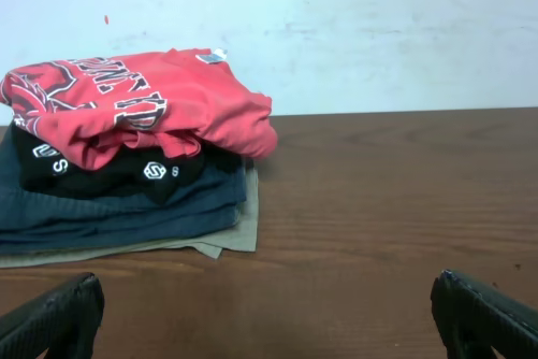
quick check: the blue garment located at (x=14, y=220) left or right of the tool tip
That's left.
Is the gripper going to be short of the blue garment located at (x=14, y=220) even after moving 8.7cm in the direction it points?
yep
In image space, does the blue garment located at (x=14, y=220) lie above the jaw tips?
Yep.
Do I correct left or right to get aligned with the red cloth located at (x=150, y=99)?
Left, as far as I can tell.
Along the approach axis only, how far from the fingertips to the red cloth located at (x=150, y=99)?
0.231m or so.
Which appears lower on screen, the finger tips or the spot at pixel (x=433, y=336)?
The spot at pixel (x=433, y=336) is lower in the camera image.
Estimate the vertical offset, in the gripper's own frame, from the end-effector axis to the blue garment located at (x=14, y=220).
Move 0.093m down.
